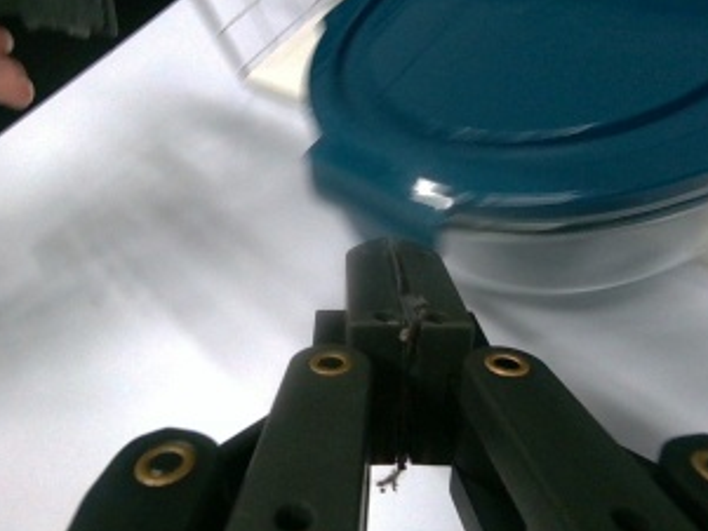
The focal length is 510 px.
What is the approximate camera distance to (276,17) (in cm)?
38.0

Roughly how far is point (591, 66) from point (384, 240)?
0.072 m

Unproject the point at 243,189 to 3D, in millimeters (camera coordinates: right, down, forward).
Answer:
(-60, -42, 278)

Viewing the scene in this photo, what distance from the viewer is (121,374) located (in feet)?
0.753

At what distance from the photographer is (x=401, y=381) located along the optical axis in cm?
8.2

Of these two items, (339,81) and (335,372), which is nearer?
(335,372)

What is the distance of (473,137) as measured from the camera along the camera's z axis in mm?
133

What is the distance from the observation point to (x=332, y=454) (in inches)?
2.23

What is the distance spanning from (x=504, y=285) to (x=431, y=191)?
0.241 feet

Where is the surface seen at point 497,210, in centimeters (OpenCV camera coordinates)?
(3.4, -1.3, 12.1)

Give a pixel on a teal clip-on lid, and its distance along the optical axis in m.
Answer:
(593,97), 0.128 m

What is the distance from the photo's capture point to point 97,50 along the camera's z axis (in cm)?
48.1

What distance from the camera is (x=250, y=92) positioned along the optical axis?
33.2 cm

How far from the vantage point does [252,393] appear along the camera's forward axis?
0.202m

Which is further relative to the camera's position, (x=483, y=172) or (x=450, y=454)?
(x=483, y=172)

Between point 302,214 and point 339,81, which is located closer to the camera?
point 339,81

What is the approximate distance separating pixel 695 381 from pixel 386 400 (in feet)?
0.400

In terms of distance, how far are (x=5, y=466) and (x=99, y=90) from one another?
0.308 meters
